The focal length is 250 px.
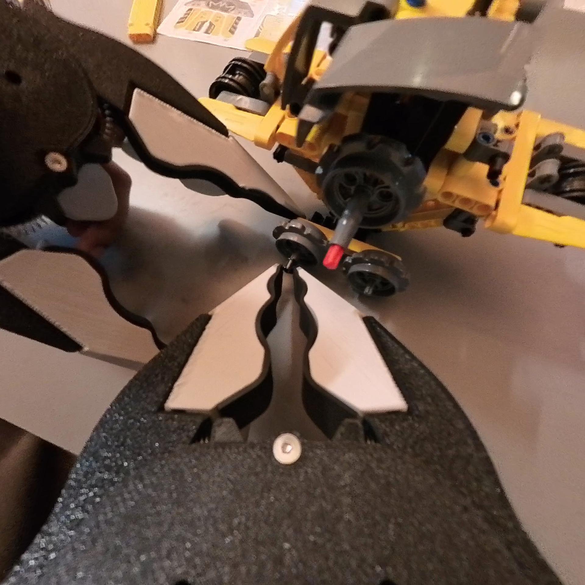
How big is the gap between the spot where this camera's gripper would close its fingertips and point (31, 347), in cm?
17.2

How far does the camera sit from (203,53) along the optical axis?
247 millimetres

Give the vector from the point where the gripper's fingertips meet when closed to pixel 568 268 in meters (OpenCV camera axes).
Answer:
(0.193, -0.003, 0.019)

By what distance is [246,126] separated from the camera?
12.1cm

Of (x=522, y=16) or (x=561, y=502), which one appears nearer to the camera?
(x=522, y=16)

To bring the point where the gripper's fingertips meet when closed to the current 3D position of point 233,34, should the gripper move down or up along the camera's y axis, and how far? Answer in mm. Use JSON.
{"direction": "up", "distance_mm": 254}

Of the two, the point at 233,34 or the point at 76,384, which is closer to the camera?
the point at 76,384

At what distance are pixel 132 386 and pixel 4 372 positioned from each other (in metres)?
0.157

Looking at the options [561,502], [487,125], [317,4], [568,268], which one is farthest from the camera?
[568,268]

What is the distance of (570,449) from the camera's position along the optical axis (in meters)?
0.137

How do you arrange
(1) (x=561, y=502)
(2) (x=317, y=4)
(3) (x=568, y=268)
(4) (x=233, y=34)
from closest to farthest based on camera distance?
(2) (x=317, y=4)
(1) (x=561, y=502)
(3) (x=568, y=268)
(4) (x=233, y=34)

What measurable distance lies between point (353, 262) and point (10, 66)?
0.151 m

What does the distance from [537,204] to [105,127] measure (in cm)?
18.1

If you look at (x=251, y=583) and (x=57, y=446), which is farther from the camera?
(x=57, y=446)

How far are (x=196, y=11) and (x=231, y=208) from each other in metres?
0.262

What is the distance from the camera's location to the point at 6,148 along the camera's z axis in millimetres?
80

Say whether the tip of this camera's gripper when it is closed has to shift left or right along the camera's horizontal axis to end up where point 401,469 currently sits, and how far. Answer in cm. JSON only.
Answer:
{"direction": "right", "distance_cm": 2.2}

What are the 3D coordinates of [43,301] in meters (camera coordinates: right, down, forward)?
(-0.093, 0.003, 0.092)

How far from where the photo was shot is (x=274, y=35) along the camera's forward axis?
25.6cm

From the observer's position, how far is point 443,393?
0.222ft

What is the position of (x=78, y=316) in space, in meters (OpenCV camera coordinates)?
(-0.086, 0.010, 0.099)

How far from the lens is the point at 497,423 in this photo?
0.141 metres

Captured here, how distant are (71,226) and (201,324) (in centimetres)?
10.6

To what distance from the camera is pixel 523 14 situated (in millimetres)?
77

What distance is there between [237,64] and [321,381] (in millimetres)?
162

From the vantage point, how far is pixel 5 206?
82 mm

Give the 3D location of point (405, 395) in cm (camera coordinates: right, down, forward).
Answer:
(3.1, 2.8, 6.7)
